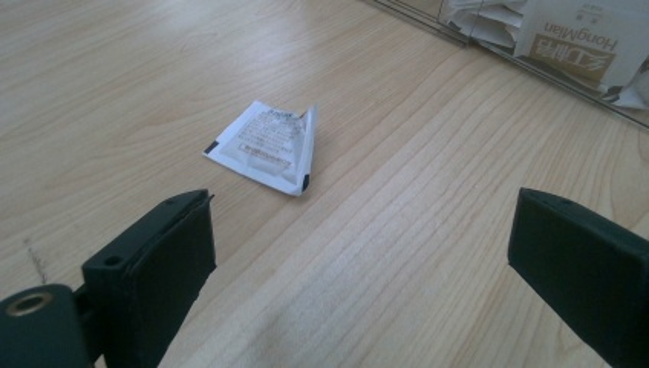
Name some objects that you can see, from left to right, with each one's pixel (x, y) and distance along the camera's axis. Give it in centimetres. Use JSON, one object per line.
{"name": "white paper sachet", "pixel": [267, 144], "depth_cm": 18.4}
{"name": "white paper sachet", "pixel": [467, 23], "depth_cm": 23.1}
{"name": "white paper sachet", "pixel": [602, 42], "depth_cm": 18.4}

